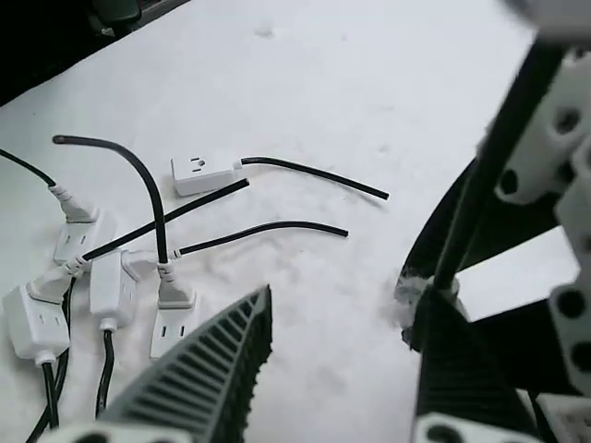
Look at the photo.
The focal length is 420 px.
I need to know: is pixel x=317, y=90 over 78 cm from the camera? no
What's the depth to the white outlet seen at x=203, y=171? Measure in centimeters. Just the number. 32.5
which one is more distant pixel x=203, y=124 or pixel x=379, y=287 pixel x=203, y=124
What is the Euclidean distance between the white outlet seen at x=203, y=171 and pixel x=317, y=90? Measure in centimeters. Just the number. 12.2
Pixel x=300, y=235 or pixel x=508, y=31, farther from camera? pixel x=508, y=31
